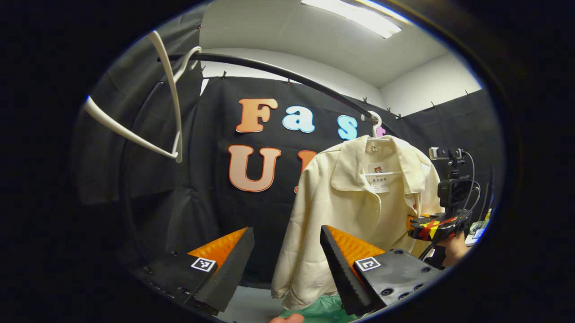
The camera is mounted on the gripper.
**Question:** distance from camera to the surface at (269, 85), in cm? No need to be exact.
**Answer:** 100 centimetres

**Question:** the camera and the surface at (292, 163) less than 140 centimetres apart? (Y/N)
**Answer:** Y

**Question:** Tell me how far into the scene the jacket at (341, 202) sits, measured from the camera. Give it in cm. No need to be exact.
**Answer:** 33 centimetres

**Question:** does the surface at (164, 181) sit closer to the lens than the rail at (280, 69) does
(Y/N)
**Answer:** N

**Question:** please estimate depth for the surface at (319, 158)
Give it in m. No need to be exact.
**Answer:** 0.35 metres

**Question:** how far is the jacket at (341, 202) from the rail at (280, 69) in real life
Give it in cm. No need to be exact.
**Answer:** 36 centimetres

